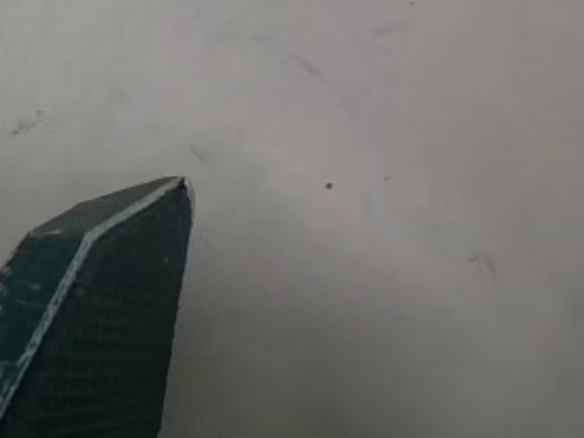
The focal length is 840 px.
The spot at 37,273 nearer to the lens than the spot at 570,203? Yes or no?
yes
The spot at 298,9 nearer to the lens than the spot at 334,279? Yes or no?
no
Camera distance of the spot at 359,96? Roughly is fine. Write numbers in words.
one hundred twenty-two millimetres
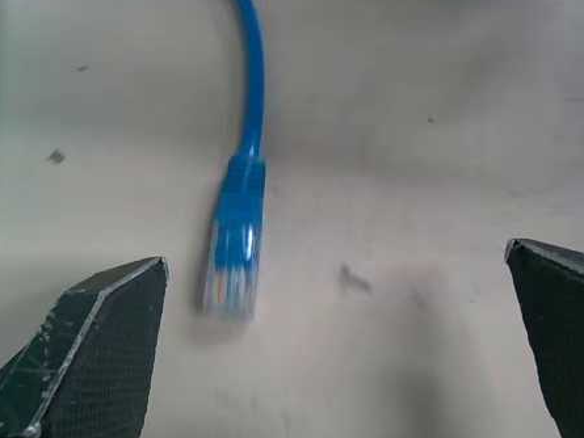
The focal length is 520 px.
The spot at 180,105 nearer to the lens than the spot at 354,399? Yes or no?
no
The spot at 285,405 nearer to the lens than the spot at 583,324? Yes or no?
no
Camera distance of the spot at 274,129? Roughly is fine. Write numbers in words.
one hundred thirty-six millimetres
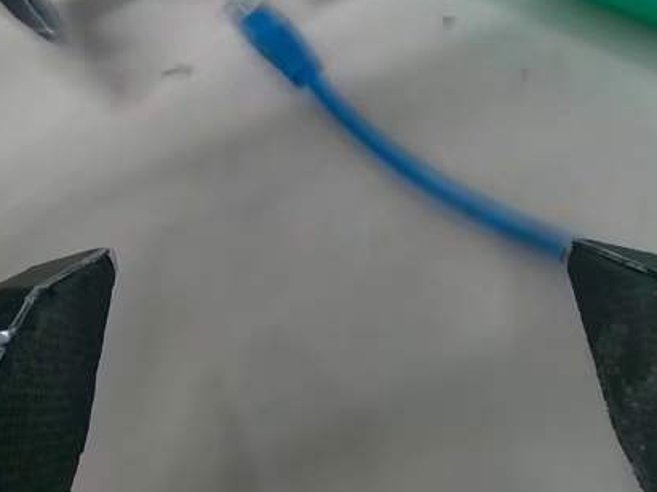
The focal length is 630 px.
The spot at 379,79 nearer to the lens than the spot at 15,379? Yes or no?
no
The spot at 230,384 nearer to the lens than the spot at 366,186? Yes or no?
yes
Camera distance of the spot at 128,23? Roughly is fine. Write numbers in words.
one hundred eighty-five millimetres
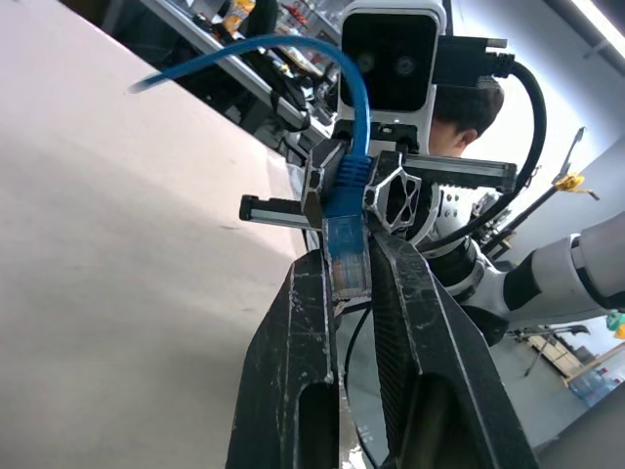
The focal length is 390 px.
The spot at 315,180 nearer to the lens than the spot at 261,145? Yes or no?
yes
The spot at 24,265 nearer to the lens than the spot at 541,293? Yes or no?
yes
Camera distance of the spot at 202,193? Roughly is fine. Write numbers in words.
four hundred eight millimetres
